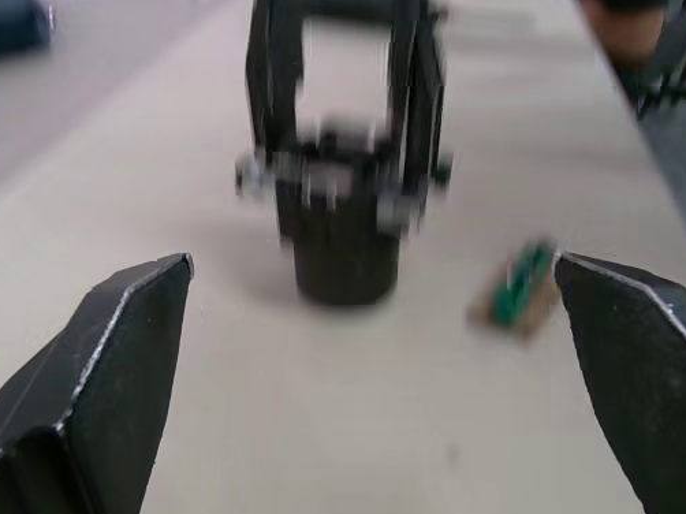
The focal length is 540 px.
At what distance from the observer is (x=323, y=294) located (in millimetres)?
233

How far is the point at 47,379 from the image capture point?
2.45 inches

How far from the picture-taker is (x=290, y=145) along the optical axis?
0.711ft

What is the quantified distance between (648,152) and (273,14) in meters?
0.270

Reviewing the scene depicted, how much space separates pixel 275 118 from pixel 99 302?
0.484 ft

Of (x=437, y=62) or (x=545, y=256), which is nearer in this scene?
(x=437, y=62)

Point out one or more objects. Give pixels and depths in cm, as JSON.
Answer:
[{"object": "green block", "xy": [521, 294], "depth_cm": 22.9}]

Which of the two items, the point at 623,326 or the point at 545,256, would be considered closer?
the point at 623,326

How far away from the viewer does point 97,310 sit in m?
0.072

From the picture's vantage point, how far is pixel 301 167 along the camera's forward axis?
210mm

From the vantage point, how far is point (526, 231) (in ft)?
0.903

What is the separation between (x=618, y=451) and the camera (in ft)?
0.276

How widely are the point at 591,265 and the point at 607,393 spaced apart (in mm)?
20

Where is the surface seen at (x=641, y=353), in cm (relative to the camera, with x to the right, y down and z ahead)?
(4.2, 1.4, 7.7)

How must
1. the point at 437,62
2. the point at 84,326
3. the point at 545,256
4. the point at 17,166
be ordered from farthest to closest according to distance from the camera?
1. the point at 17,166
2. the point at 545,256
3. the point at 437,62
4. the point at 84,326

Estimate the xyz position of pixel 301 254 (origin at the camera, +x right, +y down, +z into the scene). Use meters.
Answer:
(-0.017, -0.001, 0.223)

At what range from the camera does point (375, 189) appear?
20.0cm

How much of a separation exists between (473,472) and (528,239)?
13.2 cm
